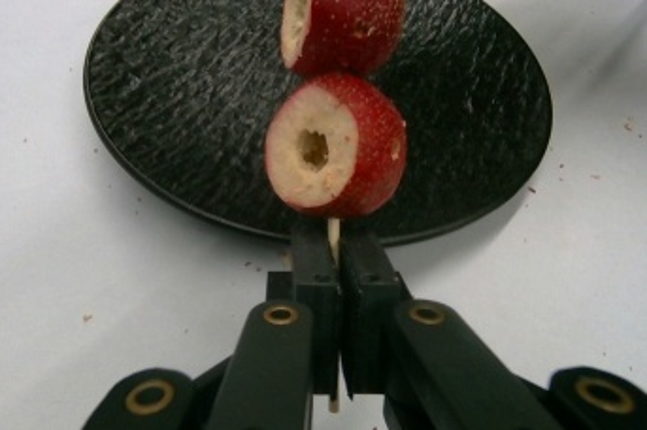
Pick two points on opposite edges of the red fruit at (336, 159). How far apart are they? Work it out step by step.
Physical size ≈ 3.0 cm
Edge pixels: (336, 74), (336, 215)
Apparent size = 215 − 74 = 141 px
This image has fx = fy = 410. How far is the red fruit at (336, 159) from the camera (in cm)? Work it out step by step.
Depth = focal length × physical size ÷ apparent size = 410 × 3.0 ÷ 141 = 8.7 cm
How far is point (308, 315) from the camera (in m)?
0.071
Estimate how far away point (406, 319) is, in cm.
6.9
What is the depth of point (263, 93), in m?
0.189
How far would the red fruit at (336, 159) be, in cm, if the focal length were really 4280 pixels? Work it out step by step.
Depth = focal length × physical size ÷ apparent size = 4280 × 3.0 ÷ 141 = 91.1 cm
